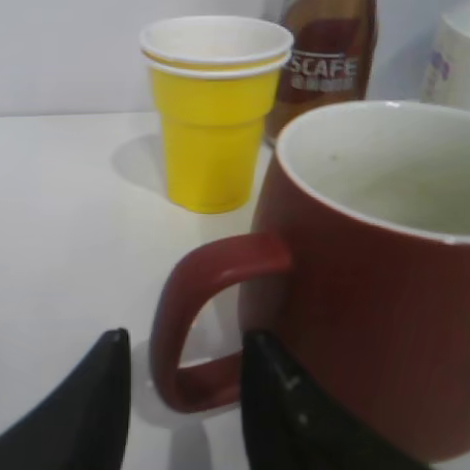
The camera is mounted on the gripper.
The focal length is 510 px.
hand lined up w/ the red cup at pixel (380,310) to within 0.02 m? No.
